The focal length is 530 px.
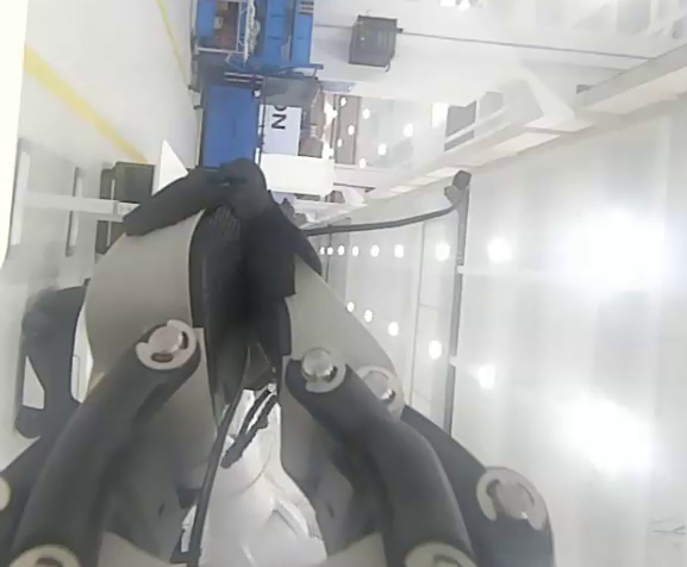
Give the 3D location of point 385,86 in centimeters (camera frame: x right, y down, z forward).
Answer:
(40.5, -219.3, 577.1)

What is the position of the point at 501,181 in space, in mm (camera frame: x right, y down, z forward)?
(1691, -1190, 6235)

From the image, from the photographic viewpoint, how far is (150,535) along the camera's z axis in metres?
0.083

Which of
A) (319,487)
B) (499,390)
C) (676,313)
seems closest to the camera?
(319,487)

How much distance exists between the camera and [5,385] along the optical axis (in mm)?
2091

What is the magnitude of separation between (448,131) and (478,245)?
4.621 feet

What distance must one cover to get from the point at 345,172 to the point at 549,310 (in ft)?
9.310

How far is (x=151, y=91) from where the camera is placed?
403.7cm

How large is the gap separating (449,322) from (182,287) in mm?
6649

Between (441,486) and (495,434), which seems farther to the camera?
(495,434)

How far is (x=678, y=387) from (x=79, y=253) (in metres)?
4.409

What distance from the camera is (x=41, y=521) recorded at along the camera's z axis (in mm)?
64

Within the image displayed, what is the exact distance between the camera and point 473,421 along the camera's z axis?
20.827 ft

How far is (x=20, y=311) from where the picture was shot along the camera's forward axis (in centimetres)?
215.3

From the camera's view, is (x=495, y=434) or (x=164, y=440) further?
(x=495, y=434)

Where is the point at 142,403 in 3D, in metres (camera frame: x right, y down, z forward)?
(-0.033, 0.019, 0.082)

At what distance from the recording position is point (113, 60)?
3.003 meters

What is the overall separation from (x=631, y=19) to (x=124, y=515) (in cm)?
574.7

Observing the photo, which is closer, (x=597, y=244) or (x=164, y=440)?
(x=164, y=440)

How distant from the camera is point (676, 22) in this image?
4364mm

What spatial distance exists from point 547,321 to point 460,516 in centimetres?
585.9

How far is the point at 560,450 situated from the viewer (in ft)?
17.916

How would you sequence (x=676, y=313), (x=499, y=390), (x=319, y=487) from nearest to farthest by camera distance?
(x=319, y=487) < (x=676, y=313) < (x=499, y=390)
